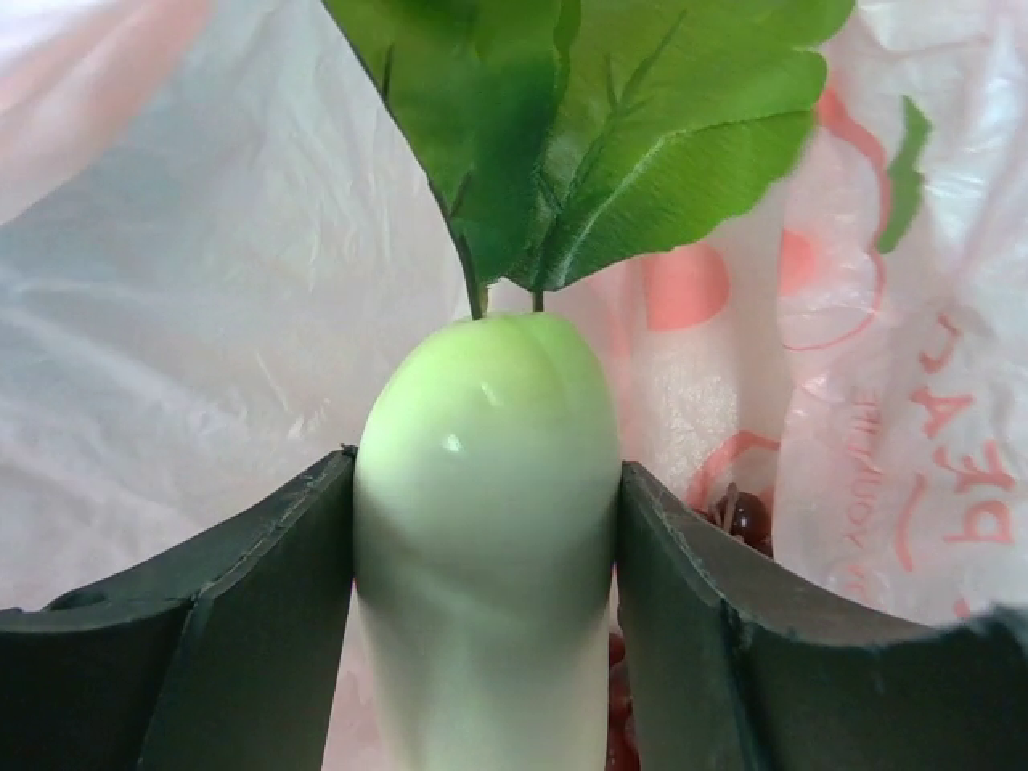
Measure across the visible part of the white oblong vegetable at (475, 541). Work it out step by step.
Actual size ≈ 4.8 cm
Edge pixels: (354, 541), (612, 541)
Size in pixels = 612 - 354 = 258 px
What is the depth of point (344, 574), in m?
0.13
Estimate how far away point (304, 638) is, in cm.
10.7
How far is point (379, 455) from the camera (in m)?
0.12
